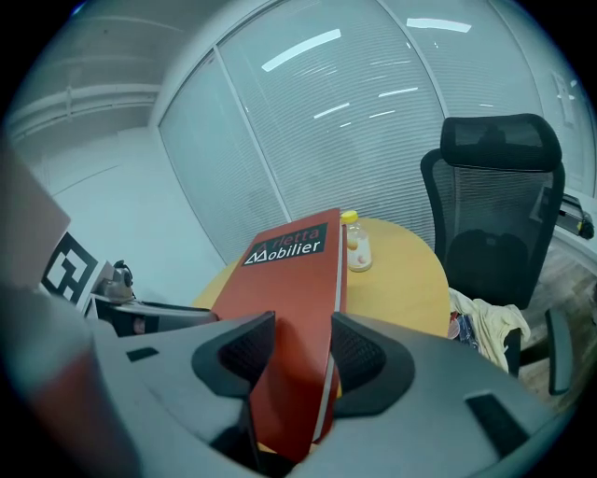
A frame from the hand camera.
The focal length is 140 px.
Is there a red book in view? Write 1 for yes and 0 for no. 1
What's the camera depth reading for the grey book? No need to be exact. No grey book in view, so I can't say.
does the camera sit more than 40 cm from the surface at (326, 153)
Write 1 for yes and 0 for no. 1
